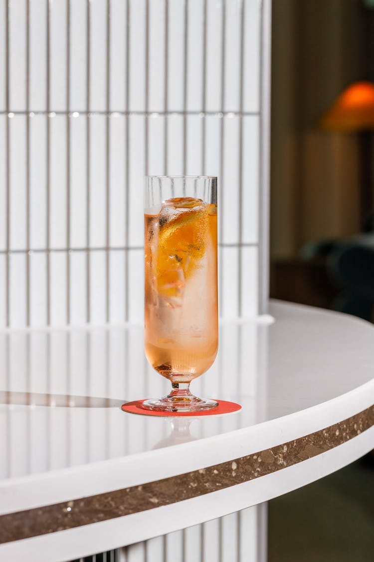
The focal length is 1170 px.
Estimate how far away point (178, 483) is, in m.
0.822
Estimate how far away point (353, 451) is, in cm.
97.3
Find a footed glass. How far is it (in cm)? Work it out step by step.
Position in the image: (180, 285)
Opposite edges: (180, 178), (180, 410)
Size in pixels = 410 - 178 = 232 px
True size: about 18.3 cm
Depth = focal length * true size / size in pixels = 1170 * 18.3 / 232 = 92.3 cm
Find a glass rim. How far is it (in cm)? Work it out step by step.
Position in the image: (180, 177)
Opposite edges: (144, 176), (217, 177)
Size in pixels = sqrt((217 - 144)^2 + (177 - 176)^2) = 73 px
True size: about 5.8 cm
Depth = focal length * true size / size in pixels = 1170 * 5.8 / 73 = 93.0 cm
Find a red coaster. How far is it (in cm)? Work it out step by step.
Position in the image: (204, 412)
Opposite edges: (121, 409), (240, 409)
Size in pixels = 240 - 121 = 119 px
True size: about 9.5 cm
Depth = focal length * true size / size in pixels = 1170 * 9.5 / 119 = 93.4 cm
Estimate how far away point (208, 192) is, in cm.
94.2
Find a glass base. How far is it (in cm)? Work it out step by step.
Position in the image: (179, 401)
Opposite edges: (143, 402), (217, 401)
Size in pixels = sqrt((217 - 143)^2 + (402 - 401)^2) = 74 px
True size: about 6.0 cm
Depth = focal length * true size / size in pixels = 1170 * 6.0 / 74 = 94.9 cm
